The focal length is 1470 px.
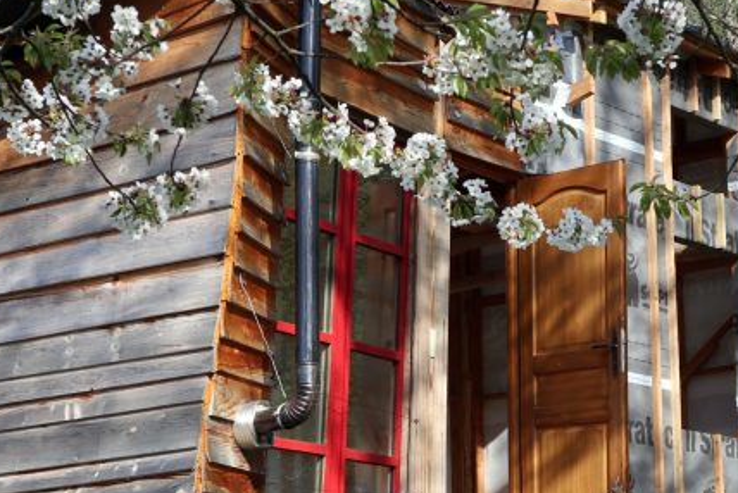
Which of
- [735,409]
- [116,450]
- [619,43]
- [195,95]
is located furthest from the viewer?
[735,409]

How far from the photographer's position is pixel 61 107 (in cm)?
453

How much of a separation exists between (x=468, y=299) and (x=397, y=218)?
248 centimetres

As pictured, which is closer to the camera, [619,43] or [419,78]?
[619,43]

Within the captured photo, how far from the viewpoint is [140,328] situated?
281 inches

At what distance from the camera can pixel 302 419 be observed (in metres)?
6.70

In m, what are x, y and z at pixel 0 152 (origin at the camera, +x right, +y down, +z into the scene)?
(-2.00, -0.51, 8.23)

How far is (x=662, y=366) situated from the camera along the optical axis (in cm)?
912

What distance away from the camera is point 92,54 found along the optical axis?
16.1 feet

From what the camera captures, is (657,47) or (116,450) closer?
(657,47)

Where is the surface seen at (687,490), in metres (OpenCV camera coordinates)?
(2.02, 1.55, 9.18)

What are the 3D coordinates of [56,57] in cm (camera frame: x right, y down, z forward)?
(-83, -50, 404)

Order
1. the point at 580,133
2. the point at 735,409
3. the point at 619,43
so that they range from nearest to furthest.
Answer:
the point at 619,43 < the point at 580,133 < the point at 735,409

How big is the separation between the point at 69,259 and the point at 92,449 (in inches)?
39.9

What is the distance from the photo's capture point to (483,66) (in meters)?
4.16

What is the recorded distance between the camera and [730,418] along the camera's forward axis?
11530mm

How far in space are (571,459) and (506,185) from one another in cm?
177

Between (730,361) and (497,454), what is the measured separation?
2.39 metres

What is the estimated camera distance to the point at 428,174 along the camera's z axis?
5068mm

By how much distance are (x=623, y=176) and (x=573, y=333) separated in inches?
38.9

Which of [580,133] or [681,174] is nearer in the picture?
[580,133]

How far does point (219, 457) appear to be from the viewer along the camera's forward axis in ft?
22.1

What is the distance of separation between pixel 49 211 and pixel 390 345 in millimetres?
1940
